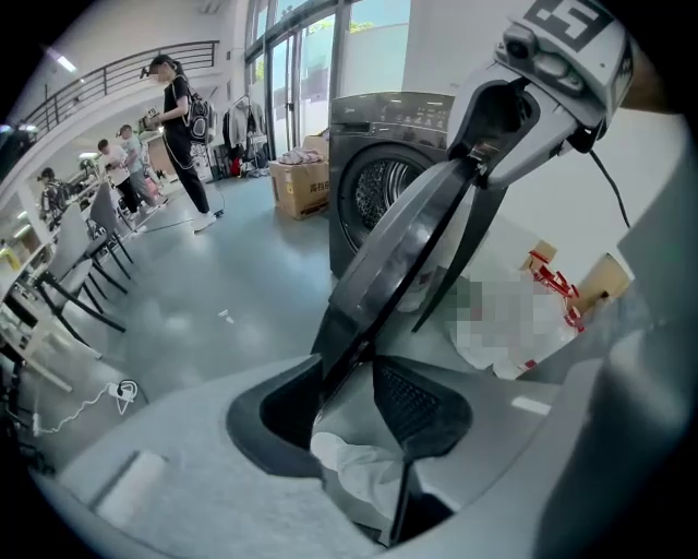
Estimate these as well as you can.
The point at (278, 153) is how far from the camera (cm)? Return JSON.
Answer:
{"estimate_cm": 243.2}
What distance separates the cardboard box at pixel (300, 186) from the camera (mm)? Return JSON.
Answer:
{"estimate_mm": 1228}
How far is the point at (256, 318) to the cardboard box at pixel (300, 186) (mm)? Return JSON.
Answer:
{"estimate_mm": 1072}
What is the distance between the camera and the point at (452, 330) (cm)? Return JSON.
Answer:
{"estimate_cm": 70.4}
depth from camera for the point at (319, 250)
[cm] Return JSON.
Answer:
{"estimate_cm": 113.9}
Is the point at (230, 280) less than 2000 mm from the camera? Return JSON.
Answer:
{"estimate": true}
